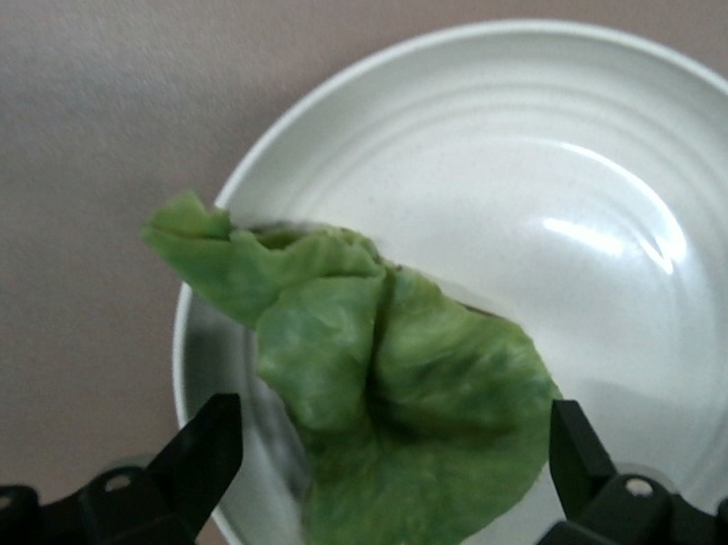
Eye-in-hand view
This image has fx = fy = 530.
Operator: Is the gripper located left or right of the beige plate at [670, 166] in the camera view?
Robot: left
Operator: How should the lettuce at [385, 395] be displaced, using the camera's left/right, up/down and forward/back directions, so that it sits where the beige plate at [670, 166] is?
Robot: 0.086 meters right, 0.068 meters up, 0.004 meters forward
